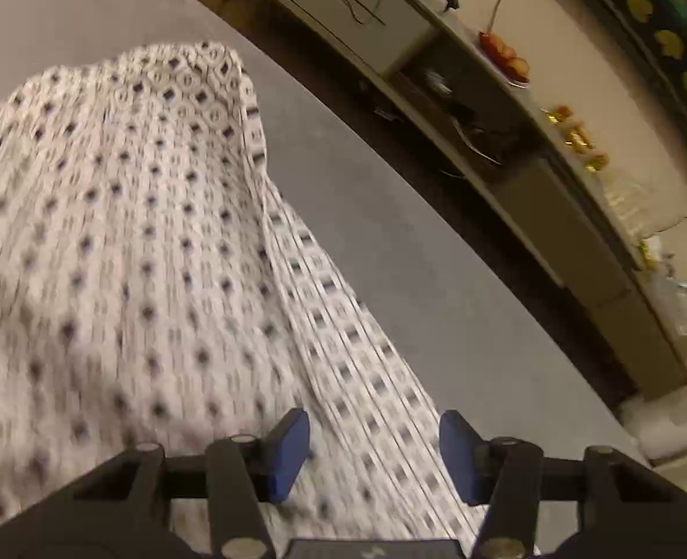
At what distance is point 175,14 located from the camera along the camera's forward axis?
10.94 inches

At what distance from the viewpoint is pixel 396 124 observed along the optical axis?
5.044 ft

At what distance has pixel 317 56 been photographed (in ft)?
4.811

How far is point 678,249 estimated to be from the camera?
153.0 cm

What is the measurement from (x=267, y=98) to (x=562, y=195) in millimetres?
1305

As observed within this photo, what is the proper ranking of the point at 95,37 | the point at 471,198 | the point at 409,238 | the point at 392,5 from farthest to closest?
the point at 471,198 > the point at 392,5 > the point at 409,238 > the point at 95,37

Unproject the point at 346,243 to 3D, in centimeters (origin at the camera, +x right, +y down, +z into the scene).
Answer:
(0.1, -2.2, 26.7)

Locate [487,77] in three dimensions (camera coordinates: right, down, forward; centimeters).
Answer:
(47.4, -70.2, 133.2)

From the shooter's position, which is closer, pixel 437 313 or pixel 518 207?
pixel 437 313

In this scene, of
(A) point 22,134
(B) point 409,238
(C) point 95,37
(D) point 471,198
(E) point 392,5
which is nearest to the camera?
(A) point 22,134

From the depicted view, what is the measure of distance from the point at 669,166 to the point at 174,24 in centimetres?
181.9

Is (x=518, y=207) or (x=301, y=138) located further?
(x=518, y=207)

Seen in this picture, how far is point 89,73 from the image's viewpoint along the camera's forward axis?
199 mm

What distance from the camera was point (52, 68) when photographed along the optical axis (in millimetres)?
185

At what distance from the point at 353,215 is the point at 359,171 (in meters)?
0.049

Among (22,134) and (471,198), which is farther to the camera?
(471,198)

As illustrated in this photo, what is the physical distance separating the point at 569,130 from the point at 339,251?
5.139ft

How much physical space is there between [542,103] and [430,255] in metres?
1.490

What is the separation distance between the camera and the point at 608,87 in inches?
52.12

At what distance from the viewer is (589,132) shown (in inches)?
57.15

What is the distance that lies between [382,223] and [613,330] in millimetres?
1639

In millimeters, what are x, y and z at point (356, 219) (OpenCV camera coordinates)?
(8, -39, 287)

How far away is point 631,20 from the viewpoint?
3.525 feet
